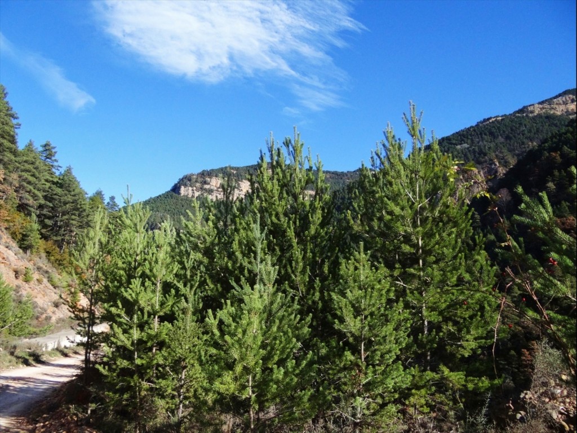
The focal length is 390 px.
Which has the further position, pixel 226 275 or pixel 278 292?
pixel 226 275

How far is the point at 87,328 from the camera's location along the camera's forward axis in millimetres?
15867

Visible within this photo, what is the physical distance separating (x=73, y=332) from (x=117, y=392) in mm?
27503

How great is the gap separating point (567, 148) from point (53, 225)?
69430 mm

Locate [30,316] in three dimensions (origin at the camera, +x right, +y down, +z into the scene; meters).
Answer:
(-14.64, 5.67, 21.89)

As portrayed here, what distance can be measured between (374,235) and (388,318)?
261cm

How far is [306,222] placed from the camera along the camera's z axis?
11.2 m

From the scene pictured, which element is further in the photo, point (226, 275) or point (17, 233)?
point (17, 233)

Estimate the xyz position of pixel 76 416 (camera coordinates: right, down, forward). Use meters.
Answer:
(-7.20, 6.80, 13.11)

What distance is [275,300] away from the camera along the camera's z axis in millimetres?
8195

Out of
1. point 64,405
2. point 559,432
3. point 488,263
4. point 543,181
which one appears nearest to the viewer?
point 559,432

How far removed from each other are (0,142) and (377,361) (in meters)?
43.1

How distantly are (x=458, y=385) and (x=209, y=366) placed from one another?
18.4 ft

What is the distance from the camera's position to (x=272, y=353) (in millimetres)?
7246

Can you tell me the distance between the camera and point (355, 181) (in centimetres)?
1431

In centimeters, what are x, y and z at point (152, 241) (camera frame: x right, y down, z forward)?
(-467, 86, 1332)

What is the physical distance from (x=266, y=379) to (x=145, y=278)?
588 cm

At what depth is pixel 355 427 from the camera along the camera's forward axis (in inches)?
319

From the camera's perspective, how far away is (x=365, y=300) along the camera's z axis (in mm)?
8062

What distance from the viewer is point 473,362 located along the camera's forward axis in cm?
948

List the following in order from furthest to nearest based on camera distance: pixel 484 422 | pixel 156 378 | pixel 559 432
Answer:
pixel 156 378 → pixel 484 422 → pixel 559 432

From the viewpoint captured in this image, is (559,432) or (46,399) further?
(46,399)

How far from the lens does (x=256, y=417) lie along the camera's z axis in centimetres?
832
